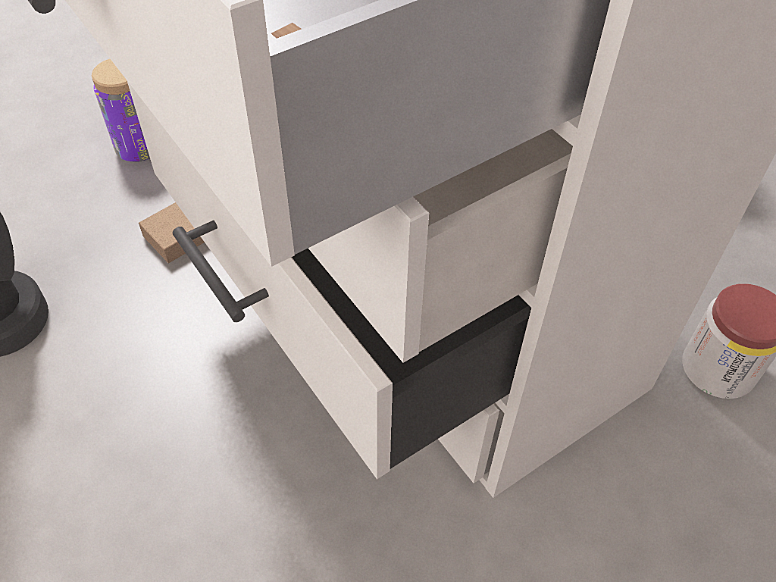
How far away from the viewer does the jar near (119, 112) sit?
The camera is 98.2 cm from the jar near (119, 112).

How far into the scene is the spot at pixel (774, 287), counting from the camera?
I'd estimate 93.5 cm.

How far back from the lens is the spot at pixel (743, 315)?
77.6 cm or so.

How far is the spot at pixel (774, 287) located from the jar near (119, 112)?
Just about 81.8 cm.

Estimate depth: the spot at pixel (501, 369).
The spot at pixel (501, 369) sits about 61.1 cm away.

